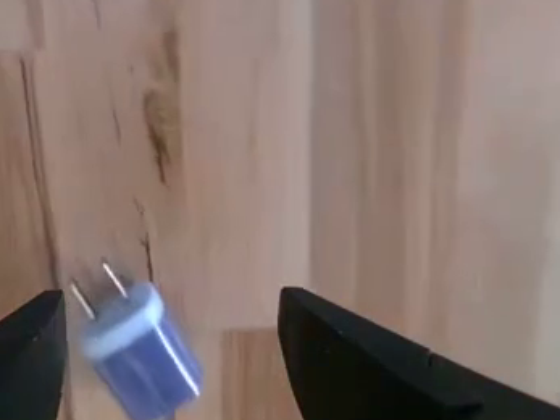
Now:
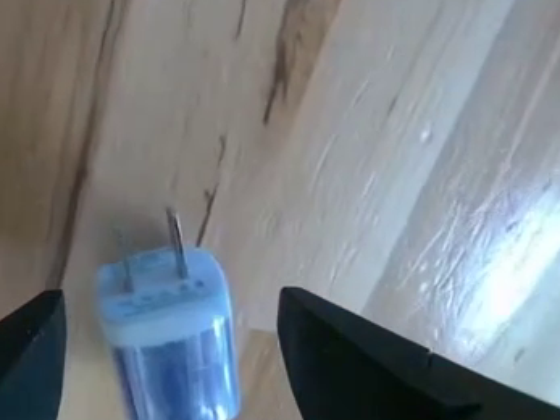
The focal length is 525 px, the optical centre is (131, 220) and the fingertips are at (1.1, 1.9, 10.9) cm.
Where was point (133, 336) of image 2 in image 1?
[103, 349]
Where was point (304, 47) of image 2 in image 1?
[168, 124]
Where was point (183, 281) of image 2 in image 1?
[125, 301]
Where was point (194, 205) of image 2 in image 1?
[137, 253]
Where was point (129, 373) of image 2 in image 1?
[109, 378]
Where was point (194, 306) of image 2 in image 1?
[133, 318]
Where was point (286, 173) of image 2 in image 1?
[196, 215]
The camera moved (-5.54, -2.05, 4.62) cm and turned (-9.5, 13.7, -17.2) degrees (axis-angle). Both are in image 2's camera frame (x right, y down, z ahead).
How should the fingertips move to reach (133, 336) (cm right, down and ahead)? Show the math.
Same point in image 1: (103, 349)
Lens distortion: small
Without the rotation = (103, 349) rotated by (9.5, -13.7, 17.2) degrees = (-49, 231)
Parallax in x = -49 - 133 = -182 px
Pixels from centre = -49 - 131 = -180 px
Depth = (focal length · move right - pixels from centre · move ahead) / parallax = (525 · (-5.54) - (-180) · 4.62) / (-182) = (-2908.5 - (-831.6)) / (-182) = -2076.9 / (-182) = 11.4 cm
Right of the camera = (x - centre x) · depth / focal length = (133 - 131) · 11.4 / 525 = 0.0 cm
Down from the camera = (y - centre y) · depth / focal length = (336 - 220) · 11.4 / 525 = 2.5 cm
From the fingertips = (right, down, depth) - fingertips = (0.0, 2.5, 11.4) - (1.1, 1.9, 10.9) = (-1.1, 0.6, 0.5) cm
Would closing now pinch that exact spot? yes
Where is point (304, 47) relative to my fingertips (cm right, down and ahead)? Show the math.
Same point in image 1: (168, 124)
Lens distortion: small
Without the rotation = (168, 124) rotated by (9.5, -13.7, 17.2) degrees = (84, 28)
Parallax in x = 84 - 304 = -220 px
Pixels from centre = 84 - 131 = -47 px
Depth = (focal length · move right - pixels from centre · move ahead) / parallax = (525 · (-5.54) - (-47) · 4.62) / (-220) = (-2908.5 - (-217.14)) / (-220) = -2691.36 / (-220) = 12.2 cm
Right of the camera = (x - centre x) · depth / focal length = (304 - 131) · 12.2 / 525 = 4.0 cm
Down from the camera = (y - centre y) · depth / focal length = (47 - 220) · 12.2 / 525 = -4.0 cm
From the fingertips = (right, down, depth) - fingertips = (4.0, -4.0, 12.2) - (1.1, 1.9, 10.9) = (2.9, -5.9, 1.3) cm
Would closing now pinch that exact spot? no
